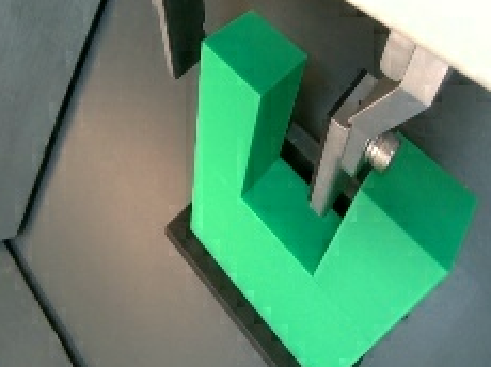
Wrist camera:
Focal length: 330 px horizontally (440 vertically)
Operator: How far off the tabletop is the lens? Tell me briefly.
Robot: It's 203 millimetres up.
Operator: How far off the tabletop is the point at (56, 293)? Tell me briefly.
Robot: Its height is 0 millimetres.
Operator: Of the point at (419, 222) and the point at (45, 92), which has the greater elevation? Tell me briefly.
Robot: The point at (419, 222) is higher.
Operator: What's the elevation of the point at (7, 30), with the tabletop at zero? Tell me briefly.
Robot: Its height is 43 millimetres.
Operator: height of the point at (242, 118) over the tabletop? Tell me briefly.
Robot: It's 86 millimetres up.
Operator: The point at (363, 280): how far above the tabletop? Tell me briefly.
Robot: It's 78 millimetres up.
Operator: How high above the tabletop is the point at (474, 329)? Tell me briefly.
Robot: It's 0 millimetres up.
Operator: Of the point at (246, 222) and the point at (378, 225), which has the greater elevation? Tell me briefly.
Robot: It's the point at (378, 225).
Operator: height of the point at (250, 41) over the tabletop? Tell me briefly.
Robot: It's 81 millimetres up.
